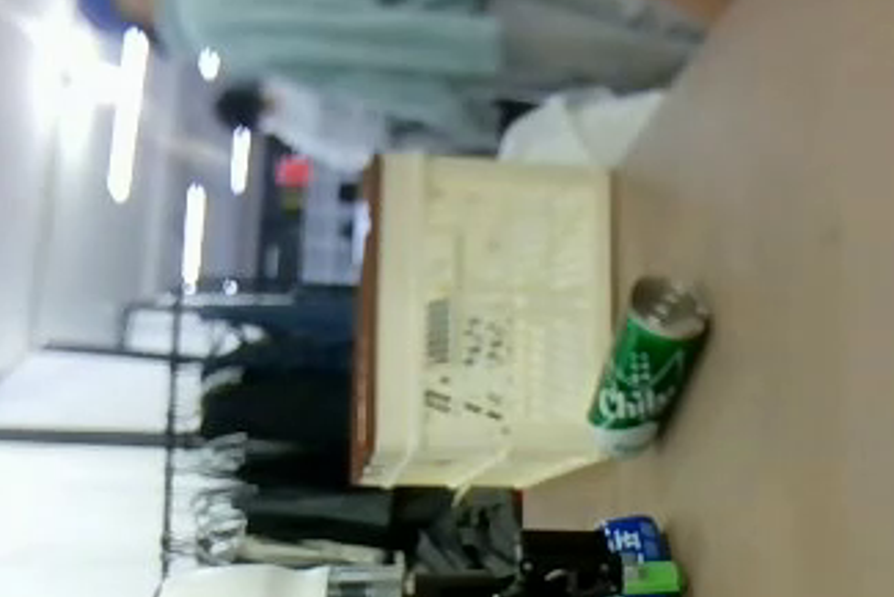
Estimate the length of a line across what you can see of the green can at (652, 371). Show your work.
Actual size ≈ 5.4 cm
Endpoints: (610, 357), (686, 383)
Size in the image = √((686 - 610)² + (383 - 357)²) = 80 px
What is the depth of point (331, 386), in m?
2.000
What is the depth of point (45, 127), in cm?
377.1
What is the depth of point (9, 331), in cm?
353.2
